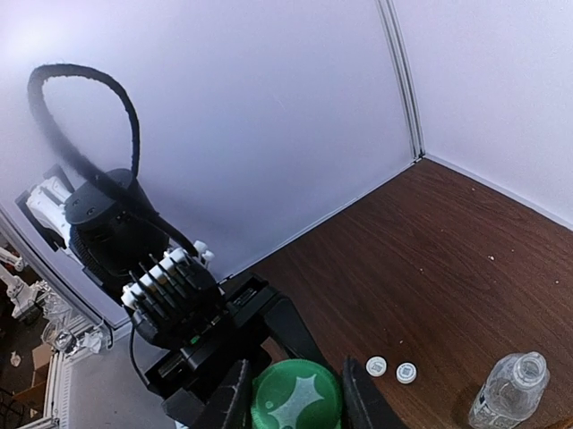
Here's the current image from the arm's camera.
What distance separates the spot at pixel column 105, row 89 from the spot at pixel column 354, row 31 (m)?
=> 0.561m.
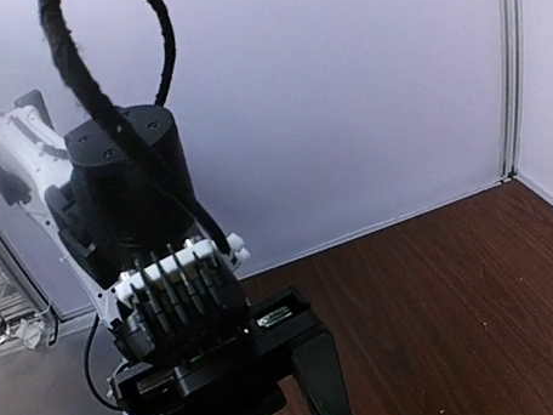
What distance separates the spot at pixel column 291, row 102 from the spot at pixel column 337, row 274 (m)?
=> 0.290m.
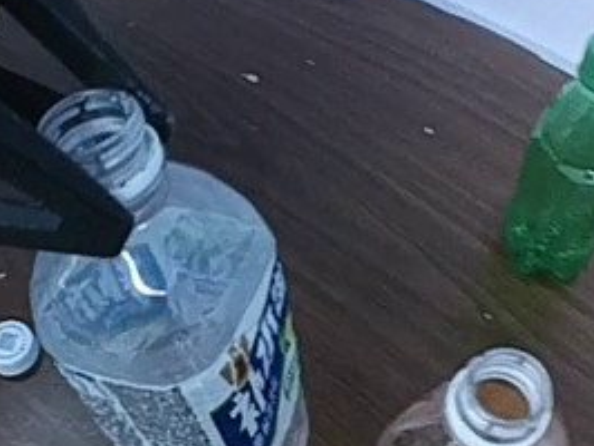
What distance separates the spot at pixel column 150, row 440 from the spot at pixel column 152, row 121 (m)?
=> 0.105m.
